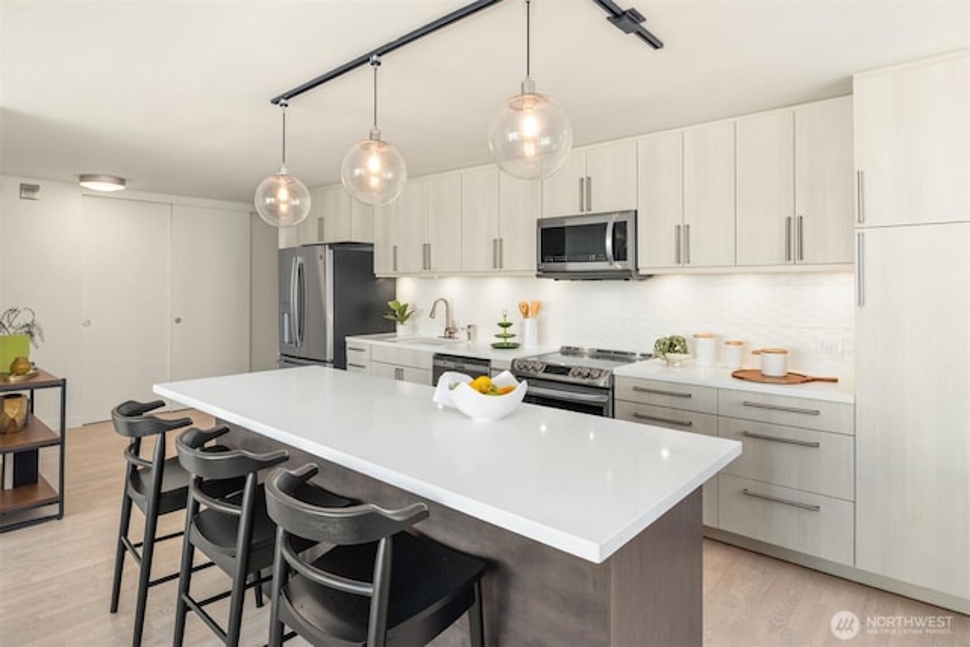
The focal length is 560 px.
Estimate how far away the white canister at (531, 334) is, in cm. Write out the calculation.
Opposite edges: (530, 317), (530, 348)
Real size ≈ 24.3 cm
Size in pixels = 348 - 317 = 31 px
Depth = focal length * real size / size in pixels = 560 * 24.3 / 31 = 439.0 cm
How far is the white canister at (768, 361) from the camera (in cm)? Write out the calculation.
Opposite edges: (752, 354), (788, 354)
Real size ≈ 19.6 cm
Size in pixels = 788 - 752 = 36 px
Depth = focal length * real size / size in pixels = 560 * 19.6 / 36 = 304.9 cm
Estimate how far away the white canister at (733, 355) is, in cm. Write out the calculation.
Opposite edges: (733, 340), (733, 370)
Real size ≈ 18.7 cm
Size in pixels = 370 - 340 = 30 px
Depth = focal length * real size / size in pixels = 560 * 18.7 / 30 = 349.1 cm
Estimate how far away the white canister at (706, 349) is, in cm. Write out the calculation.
Opposite edges: (705, 332), (705, 365)
Real size ≈ 20.7 cm
Size in pixels = 365 - 332 = 33 px
Depth = focal length * real size / size in pixels = 560 * 20.7 / 33 = 351.3 cm
